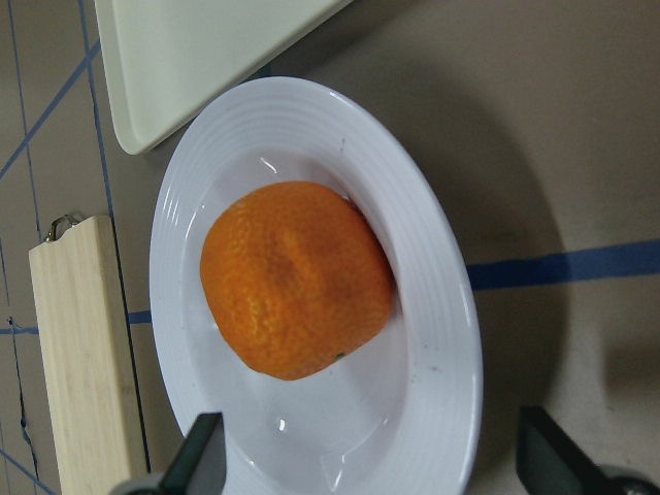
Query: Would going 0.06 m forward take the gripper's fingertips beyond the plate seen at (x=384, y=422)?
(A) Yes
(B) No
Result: A
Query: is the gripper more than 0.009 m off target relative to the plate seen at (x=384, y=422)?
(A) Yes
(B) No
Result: A
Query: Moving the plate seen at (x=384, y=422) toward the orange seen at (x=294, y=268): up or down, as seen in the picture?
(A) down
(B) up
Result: B
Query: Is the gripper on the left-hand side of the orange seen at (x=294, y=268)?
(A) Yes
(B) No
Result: B
